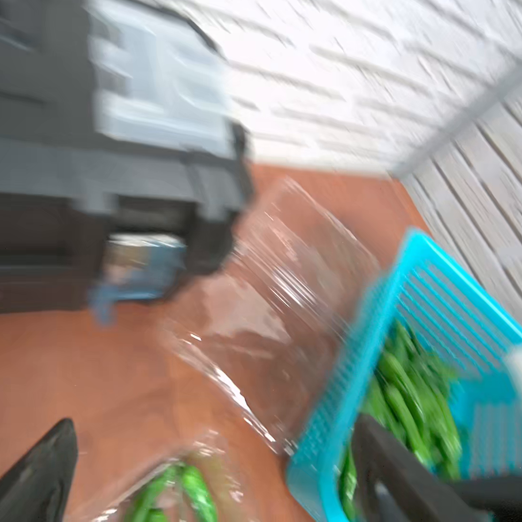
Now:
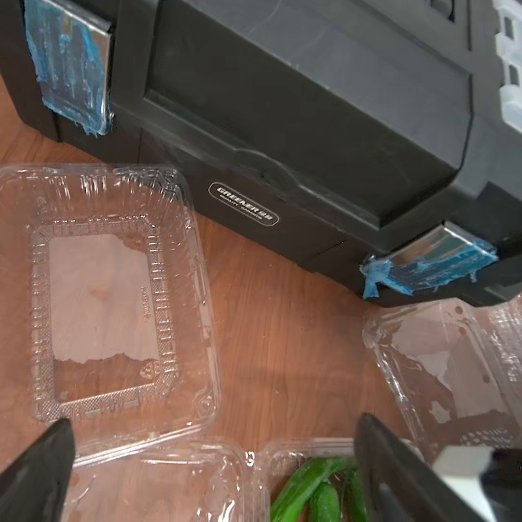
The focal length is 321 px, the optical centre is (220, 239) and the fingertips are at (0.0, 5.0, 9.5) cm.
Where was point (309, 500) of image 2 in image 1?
out of view
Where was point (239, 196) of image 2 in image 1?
out of view
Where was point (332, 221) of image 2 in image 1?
[15, 280]
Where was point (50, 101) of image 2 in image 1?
out of view
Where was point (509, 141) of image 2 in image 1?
[115, 151]
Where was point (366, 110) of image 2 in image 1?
out of view
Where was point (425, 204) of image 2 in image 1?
[78, 233]
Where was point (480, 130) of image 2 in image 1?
[70, 157]
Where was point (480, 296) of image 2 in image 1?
[202, 270]
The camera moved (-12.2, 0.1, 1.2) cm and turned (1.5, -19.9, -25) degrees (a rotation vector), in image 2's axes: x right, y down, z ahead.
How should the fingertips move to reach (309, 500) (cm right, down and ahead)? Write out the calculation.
Match in image 1: out of view, so can't triangulate
Depth ≈ 24.2 cm
Right of the camera ≈ 6.8 cm
Down from the camera ≈ 18.5 cm
From the fingertips = (right, down, depth) - fingertips = (6.8, 18.5, 24.2) - (0.0, 5.0, 9.5) = (6.8, 13.5, 14.7) cm
If I closed now, would that point be between the fingertips? no
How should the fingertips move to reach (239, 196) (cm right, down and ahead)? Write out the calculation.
Match in image 1: out of view, so can't triangulate
Depth ≈ 24.2 cm
Right of the camera ≈ 1.5 cm
Down from the camera ≈ -3.0 cm
From the fingertips = (right, down, depth) - fingertips = (1.5, -3.0, 24.2) - (0.0, 5.0, 9.5) = (1.5, -8.0, 14.7) cm
If I closed now, would that point be between the fingertips? no
